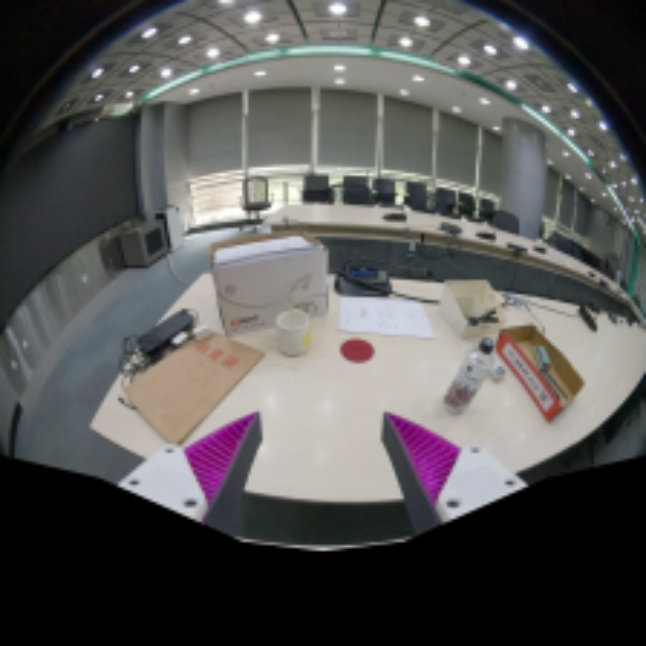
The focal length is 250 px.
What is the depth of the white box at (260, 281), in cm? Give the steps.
Physical size ≈ 30.8 cm
Edge pixels: (217, 291), (327, 268)
Size in the image = √((327 - 217)² + (291 - 268)²) = 112 px
Distance from the camera = focal length · physical size / size in the image = 250 · 30.8 / 112 = 68.8 cm
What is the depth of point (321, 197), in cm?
426.5
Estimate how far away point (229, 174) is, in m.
4.17
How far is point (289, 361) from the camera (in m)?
0.63
